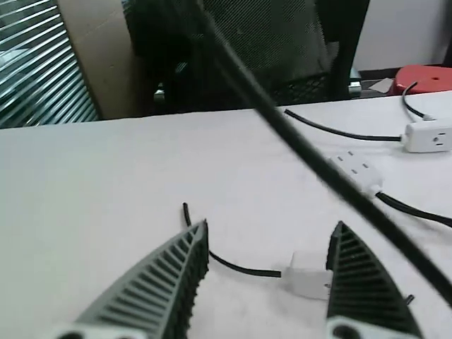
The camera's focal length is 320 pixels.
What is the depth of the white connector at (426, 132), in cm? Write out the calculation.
Physical size: about 3.2 cm
Endpoints: (426, 121), (428, 152)
Size in pixels = sqrt((428 - 426)^2 + (152 - 121)^2) = 31 px
Distance = focal length * physical size / size in pixels = 320 * 3.2 / 31 = 33.0 cm
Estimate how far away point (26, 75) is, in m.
0.824
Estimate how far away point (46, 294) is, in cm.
24.8
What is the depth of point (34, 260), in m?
0.276
